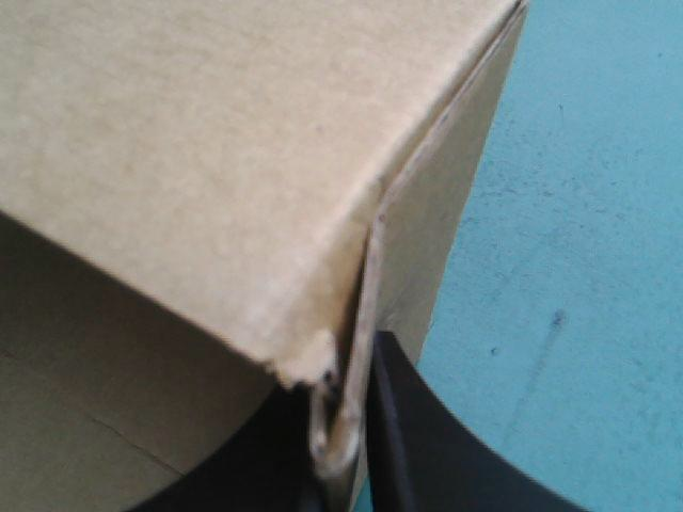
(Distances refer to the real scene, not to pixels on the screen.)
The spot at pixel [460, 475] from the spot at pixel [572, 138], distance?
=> About 30.1cm.
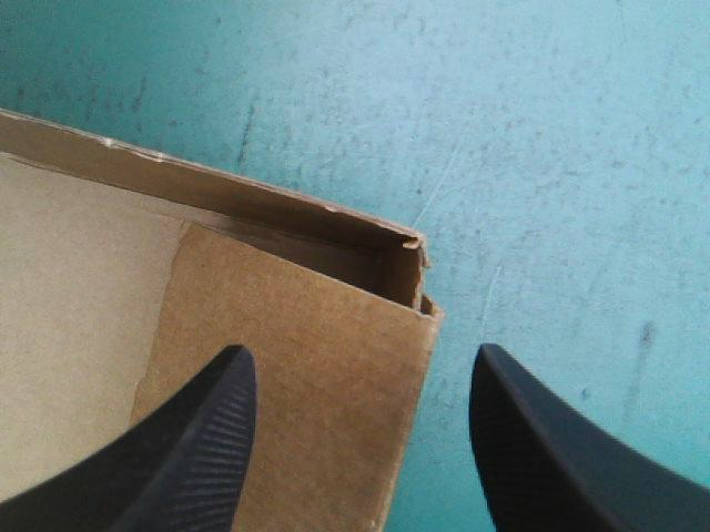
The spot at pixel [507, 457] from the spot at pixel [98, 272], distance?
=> About 19.4cm.
